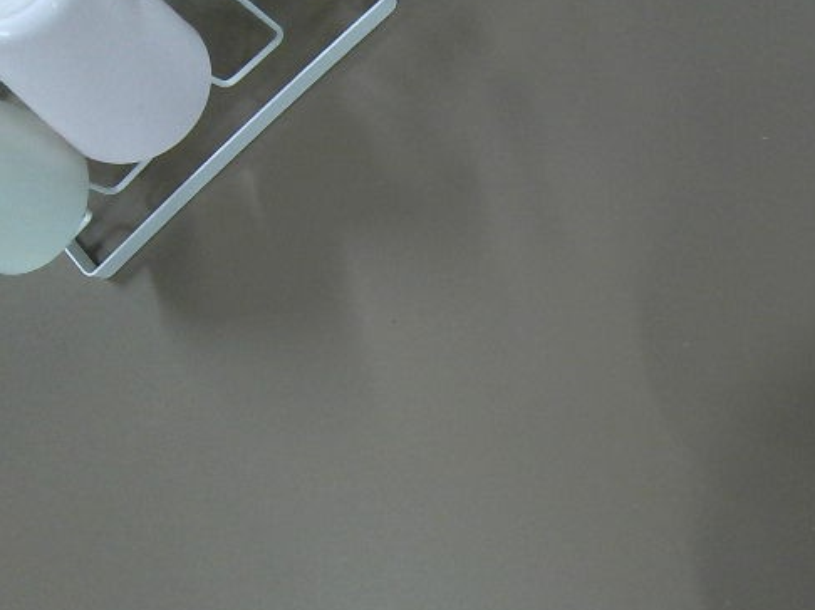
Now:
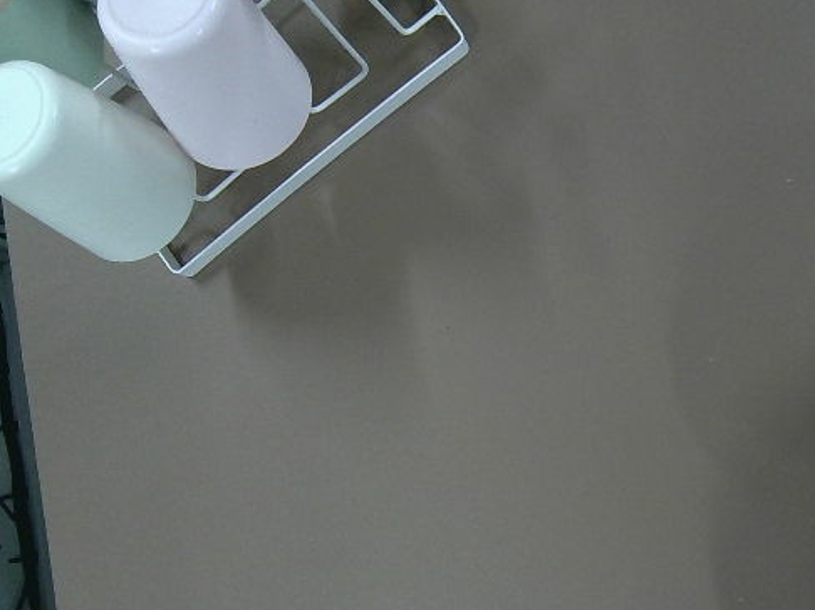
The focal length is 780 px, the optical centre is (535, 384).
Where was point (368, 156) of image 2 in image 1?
[293, 132]
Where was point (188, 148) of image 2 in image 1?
[75, 143]
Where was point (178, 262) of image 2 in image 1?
[93, 262]
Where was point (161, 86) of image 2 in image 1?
[20, 74]
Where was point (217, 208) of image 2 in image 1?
[129, 200]
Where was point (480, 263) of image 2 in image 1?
[425, 248]
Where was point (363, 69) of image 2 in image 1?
[277, 33]
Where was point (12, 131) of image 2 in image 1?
out of view
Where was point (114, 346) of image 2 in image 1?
[33, 357]
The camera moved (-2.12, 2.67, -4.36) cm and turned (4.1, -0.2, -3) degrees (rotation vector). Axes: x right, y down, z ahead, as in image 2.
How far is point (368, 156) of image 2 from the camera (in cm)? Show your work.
Same point in image 1: (293, 132)
Lens distortion: small
With the camera's turn undone = (293, 132) rotated by (-4.1, 0.2, 3) degrees = (313, 181)
Parallax in x = 313 - 368 = -55 px
Pixels from centre = 313 - 535 = -222 px
Depth = (focal length * move right - pixels from centre * move ahead) / parallax = (780 * (-2.12) - (-222) * (-4.36)) / (-55) = (-1653.6 - 967.92) / (-55) = -2621.52 / (-55) = 47.7 cm
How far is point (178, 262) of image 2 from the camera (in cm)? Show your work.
Same point in image 1: (93, 262)
Lens distortion: small
With the camera's turn undone = (93, 262) rotated by (-4.1, 0.2, 3) degrees = (106, 296)
Parallax in x = 106 - 178 = -72 px
Pixels from centre = 106 - 535 = -429 px
Depth = (focal length * move right - pixels from centre * move ahead) / parallax = (780 * (-2.12) - (-429) * (-4.36)) / (-72) = (-1653.6 - 1870.44) / (-72) = -3524.04 / (-72) = 48.9 cm
